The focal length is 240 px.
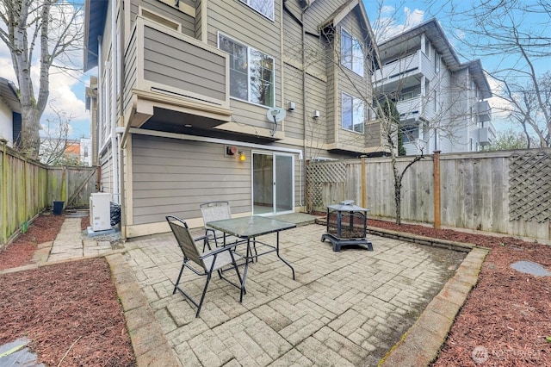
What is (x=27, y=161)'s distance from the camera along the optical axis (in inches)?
219

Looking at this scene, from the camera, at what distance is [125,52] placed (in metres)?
4.88

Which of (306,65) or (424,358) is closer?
(424,358)

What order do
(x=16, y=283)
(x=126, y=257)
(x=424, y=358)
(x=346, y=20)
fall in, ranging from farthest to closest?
(x=346, y=20)
(x=126, y=257)
(x=16, y=283)
(x=424, y=358)

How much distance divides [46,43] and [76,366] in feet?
34.6

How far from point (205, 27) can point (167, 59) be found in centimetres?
212

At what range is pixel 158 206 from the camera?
523cm

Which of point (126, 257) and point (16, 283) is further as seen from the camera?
point (126, 257)

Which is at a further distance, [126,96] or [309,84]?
[309,84]

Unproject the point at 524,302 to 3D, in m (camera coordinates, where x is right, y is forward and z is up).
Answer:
(2.39, 2.27, -1.15)

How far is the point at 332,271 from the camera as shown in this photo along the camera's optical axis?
334 centimetres

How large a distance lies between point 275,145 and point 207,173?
249 centimetres

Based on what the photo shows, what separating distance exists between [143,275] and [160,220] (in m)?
2.25

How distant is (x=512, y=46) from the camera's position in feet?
11.0

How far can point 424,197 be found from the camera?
18.4 feet

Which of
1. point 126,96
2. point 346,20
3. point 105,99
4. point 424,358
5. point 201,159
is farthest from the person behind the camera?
point 346,20

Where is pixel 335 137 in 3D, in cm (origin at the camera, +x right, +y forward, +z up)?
(228, 899, 175)

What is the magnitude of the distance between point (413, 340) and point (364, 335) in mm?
367

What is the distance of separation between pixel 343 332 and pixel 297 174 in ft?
21.2

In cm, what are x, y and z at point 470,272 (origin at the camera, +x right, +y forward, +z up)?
(246, 298, -112)

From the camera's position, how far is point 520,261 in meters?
3.36

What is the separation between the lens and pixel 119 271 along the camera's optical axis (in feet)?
10.2

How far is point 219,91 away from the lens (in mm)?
4926
